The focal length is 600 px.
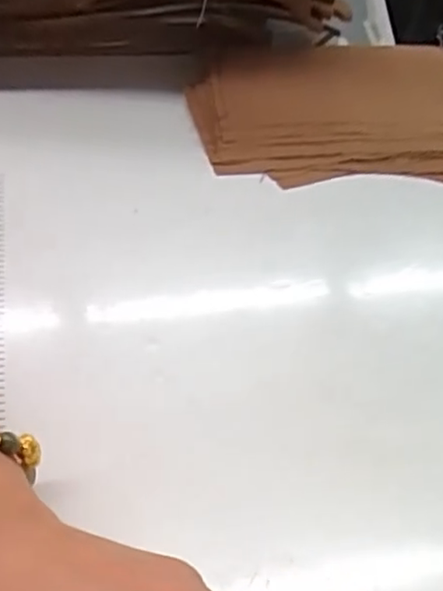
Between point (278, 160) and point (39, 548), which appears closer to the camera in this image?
point (39, 548)

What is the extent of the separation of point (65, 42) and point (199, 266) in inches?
8.61

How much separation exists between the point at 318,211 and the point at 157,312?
0.154m

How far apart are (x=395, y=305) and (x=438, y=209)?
79 millimetres

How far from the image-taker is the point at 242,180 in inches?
18.41

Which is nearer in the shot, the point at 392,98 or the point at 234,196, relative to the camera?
the point at 234,196

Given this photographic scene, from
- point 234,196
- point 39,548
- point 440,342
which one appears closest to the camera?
point 39,548

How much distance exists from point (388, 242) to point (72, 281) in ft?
0.829

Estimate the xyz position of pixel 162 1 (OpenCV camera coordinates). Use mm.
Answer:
(-47, -215, 520)

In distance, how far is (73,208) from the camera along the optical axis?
0.469m

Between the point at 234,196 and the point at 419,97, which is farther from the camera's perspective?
the point at 419,97

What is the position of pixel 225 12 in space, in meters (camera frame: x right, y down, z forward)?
(0.002, -0.217, 0.547)

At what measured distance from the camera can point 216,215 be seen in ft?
1.559

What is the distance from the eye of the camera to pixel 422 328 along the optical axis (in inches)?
20.22

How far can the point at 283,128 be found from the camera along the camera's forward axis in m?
0.493

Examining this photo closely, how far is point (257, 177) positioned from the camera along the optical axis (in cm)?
46.7

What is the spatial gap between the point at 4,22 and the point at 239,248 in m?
0.253

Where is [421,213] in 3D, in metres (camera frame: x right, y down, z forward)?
(0.148, -0.055, 0.480)

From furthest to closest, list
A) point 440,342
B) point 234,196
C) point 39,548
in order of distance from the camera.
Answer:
point 440,342 > point 234,196 > point 39,548

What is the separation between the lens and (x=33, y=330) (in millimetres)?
521

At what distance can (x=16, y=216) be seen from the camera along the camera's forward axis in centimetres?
47.1

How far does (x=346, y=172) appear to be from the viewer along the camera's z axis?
483 millimetres

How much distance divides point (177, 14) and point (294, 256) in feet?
0.703
